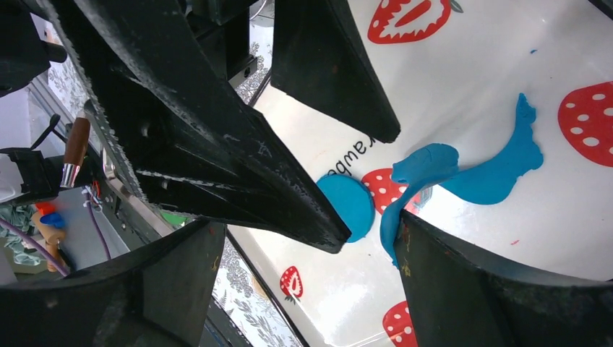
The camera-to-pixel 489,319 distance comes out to 6.7 centimeters.
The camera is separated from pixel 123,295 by 6.9 centimeters.
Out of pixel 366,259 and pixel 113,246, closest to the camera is pixel 366,259.
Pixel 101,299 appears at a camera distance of 6.1 centimeters.
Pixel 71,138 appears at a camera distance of 49.7 centimeters.
